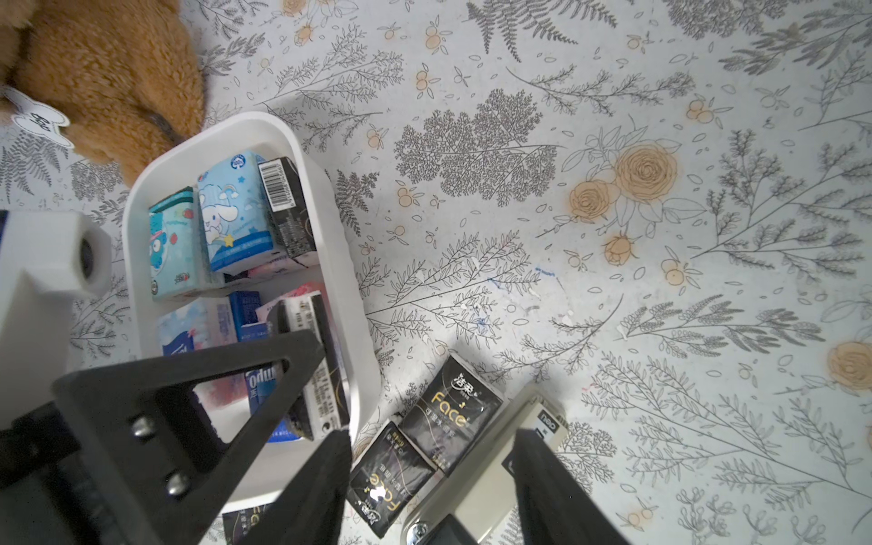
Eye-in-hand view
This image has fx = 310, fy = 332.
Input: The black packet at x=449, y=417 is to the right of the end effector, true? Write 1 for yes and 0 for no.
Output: 1
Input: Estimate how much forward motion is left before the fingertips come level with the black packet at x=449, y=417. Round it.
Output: 8 centimetres
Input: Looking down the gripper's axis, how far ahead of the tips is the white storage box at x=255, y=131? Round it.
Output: 18 centimetres
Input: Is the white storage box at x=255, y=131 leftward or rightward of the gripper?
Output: Left
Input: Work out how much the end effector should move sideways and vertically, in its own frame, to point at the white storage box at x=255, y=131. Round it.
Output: 13 centimetres to the left; 7 centimetres up
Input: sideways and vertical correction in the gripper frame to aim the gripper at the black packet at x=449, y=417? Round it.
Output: 1 centimetre to the right; 9 centimetres down
